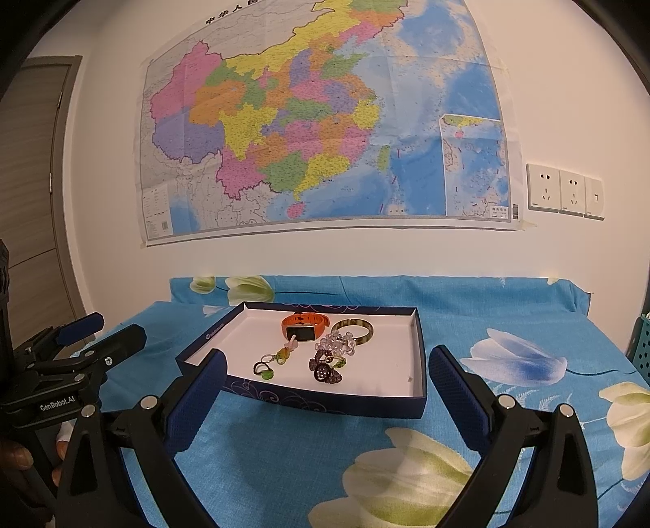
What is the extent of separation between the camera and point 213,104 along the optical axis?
0.415m

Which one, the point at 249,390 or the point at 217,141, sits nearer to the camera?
the point at 249,390

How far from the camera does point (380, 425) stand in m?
0.201

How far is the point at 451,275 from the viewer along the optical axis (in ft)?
1.389

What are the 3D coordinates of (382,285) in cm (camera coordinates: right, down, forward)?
(10.1, 0.7, 44.3)

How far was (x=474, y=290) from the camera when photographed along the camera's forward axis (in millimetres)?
398

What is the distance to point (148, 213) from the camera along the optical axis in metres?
0.561

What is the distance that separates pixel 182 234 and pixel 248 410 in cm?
49.6

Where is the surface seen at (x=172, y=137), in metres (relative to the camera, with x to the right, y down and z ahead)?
(-0.392, -0.367, 0.467)

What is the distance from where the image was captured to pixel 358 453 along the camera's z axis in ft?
0.570

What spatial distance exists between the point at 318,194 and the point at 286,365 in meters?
0.301

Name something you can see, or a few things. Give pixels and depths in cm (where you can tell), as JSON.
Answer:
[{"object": "tray", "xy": [419, 358]}, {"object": "jewelry", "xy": [321, 354], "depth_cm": 30.2}]

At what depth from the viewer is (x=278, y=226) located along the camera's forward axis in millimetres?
479

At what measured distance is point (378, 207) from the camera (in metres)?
0.420

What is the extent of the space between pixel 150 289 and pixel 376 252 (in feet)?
2.275

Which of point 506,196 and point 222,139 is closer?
point 506,196

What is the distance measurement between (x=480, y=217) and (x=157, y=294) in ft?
2.835

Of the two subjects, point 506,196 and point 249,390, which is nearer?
point 249,390
